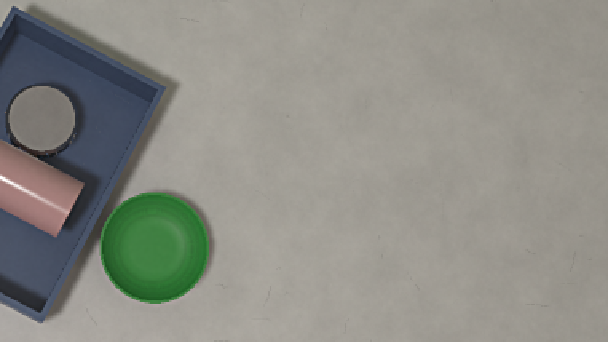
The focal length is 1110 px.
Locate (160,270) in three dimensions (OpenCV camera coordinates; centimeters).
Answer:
(-17.0, 11.8, 130.4)

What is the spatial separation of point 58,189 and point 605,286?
704 mm

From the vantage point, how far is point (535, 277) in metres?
1.430

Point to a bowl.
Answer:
(153, 248)

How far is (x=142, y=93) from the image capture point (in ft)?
4.294

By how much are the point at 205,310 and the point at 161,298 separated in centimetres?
6.1

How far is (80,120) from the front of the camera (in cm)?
130.8

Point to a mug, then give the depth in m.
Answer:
(27,187), 1.186 m

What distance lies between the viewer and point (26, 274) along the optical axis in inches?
49.76

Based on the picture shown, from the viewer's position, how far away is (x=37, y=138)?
125.7 cm

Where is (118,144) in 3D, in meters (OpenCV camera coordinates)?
(-0.222, -0.031, 1.316)

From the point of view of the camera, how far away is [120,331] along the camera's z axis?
128.5 cm

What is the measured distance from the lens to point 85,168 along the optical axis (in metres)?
1.301

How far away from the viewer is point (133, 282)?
1289 mm
